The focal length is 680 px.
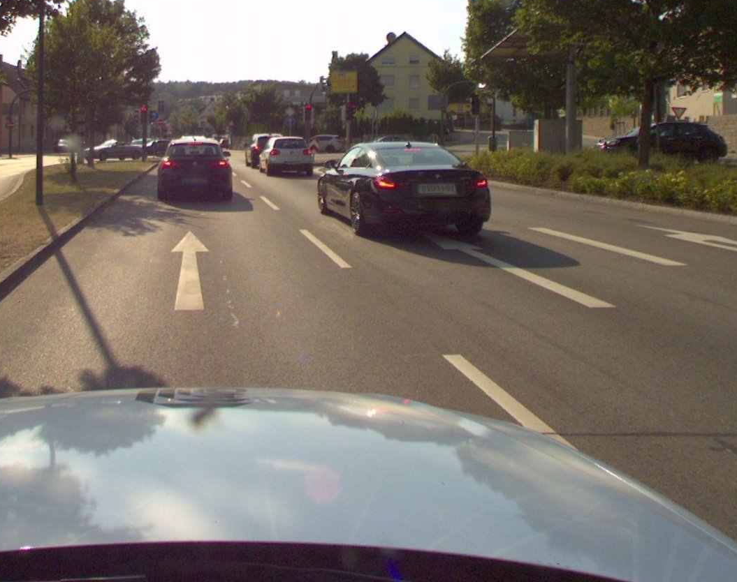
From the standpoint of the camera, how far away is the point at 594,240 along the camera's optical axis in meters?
10.6

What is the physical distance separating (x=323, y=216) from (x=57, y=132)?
6633cm

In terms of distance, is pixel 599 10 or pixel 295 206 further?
pixel 599 10

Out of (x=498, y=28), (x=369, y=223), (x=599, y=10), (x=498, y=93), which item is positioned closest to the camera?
(x=369, y=223)

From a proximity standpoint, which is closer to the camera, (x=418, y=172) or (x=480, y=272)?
(x=480, y=272)

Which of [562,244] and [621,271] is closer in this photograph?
[621,271]

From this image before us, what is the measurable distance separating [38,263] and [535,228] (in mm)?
7658

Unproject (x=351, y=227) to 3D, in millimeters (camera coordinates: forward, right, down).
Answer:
(11447, -332, -1003)

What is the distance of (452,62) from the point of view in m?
71.8

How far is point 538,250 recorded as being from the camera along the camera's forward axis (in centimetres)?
958

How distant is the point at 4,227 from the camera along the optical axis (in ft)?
29.3

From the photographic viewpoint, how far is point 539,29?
19210 mm

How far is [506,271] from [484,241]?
2.18m

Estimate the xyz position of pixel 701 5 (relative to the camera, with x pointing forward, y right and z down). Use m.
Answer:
(14.95, 6.47, -5.73)

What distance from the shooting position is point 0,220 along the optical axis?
9729 mm

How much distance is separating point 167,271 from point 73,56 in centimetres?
1245

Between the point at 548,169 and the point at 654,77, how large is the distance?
3.48 metres

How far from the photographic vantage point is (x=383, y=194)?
9.53 metres

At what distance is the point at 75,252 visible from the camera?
8247mm

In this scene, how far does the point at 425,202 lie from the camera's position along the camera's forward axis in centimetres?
961

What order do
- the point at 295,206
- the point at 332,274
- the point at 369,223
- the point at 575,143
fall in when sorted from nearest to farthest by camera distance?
the point at 332,274 < the point at 369,223 < the point at 295,206 < the point at 575,143

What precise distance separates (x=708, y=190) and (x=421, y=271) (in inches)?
302

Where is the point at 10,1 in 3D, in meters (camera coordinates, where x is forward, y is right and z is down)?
(7.28, -4.43, -3.49)
